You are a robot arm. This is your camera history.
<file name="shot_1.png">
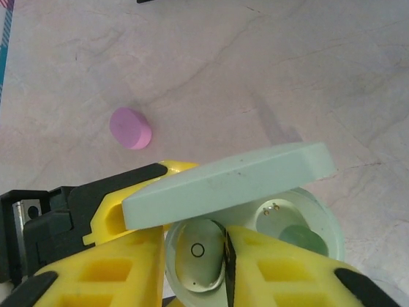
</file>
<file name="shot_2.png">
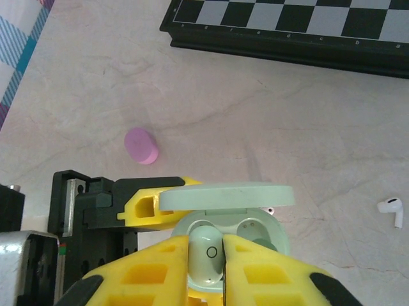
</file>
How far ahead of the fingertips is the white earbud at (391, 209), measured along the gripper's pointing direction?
5.7 inches

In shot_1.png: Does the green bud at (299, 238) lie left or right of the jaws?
Right

